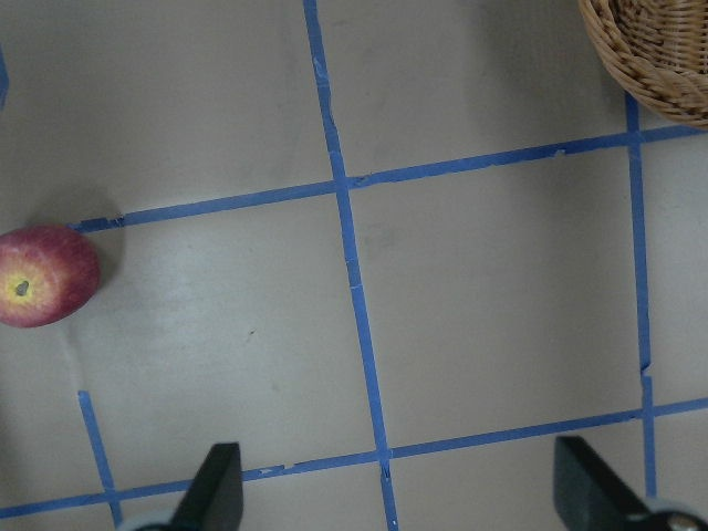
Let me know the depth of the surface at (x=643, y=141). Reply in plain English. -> The camera is 16 inches from the surface at (x=643, y=141).
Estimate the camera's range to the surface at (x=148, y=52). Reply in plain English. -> 15 inches from the camera.
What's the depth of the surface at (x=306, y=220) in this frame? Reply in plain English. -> That's 16 inches.
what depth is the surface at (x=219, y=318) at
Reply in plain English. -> 17 inches.
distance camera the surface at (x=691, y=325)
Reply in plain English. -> That's 17 inches.
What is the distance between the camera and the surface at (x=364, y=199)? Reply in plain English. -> The camera is 16 inches from the surface at (x=364, y=199).
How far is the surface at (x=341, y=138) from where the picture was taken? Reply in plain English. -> That's 16 inches.
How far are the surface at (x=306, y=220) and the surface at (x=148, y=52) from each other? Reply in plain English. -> About 7 inches, straight-line.
